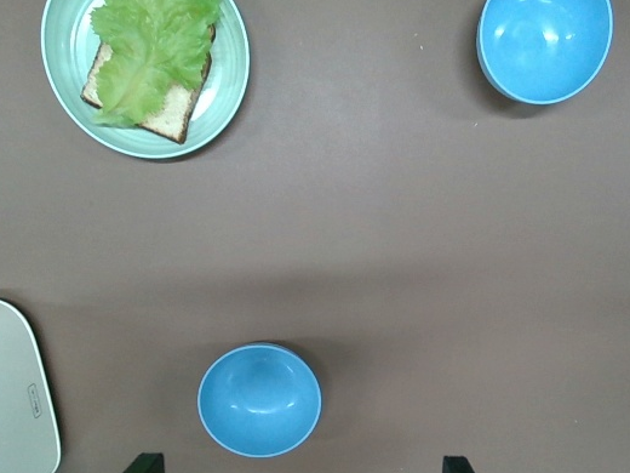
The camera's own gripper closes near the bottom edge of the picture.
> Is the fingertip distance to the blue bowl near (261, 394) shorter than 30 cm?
no
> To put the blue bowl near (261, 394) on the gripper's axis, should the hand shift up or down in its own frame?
down
